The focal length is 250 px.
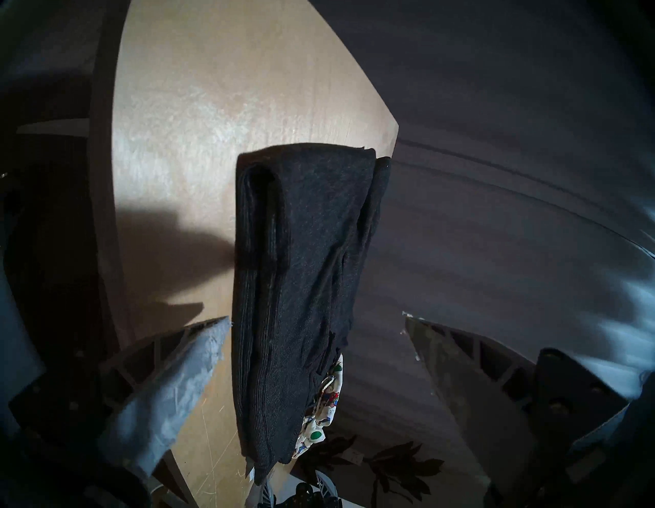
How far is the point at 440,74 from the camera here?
85.2 centimetres

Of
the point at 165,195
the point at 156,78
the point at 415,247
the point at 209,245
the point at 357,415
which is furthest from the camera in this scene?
the point at 357,415

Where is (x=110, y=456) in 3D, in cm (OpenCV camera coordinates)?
(-4.8, 4.7, 4.1)

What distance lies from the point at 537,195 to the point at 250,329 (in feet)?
3.875

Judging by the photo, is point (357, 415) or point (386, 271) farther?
point (357, 415)

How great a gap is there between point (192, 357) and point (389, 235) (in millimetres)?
1146

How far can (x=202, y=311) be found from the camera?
128 millimetres

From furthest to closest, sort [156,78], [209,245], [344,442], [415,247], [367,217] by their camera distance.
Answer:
[344,442] → [415,247] → [367,217] → [209,245] → [156,78]

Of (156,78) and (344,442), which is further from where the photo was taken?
(344,442)

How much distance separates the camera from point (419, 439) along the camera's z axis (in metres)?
1.458

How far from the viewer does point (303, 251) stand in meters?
0.215

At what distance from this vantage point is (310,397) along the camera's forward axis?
435 millimetres

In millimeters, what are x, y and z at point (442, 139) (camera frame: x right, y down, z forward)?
(478, -447, 935)

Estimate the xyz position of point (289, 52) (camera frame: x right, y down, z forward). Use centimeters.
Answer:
(-1.8, -10.8, 12.2)

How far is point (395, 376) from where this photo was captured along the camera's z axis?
1.369m

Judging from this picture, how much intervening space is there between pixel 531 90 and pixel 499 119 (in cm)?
17.8

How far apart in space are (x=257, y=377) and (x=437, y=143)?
106.1 centimetres

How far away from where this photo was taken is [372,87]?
27.5cm

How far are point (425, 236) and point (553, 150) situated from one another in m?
0.617

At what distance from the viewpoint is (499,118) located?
83.0cm

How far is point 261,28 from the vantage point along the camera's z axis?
0.098 metres

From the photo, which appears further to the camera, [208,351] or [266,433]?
[266,433]

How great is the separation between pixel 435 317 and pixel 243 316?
124.5 cm
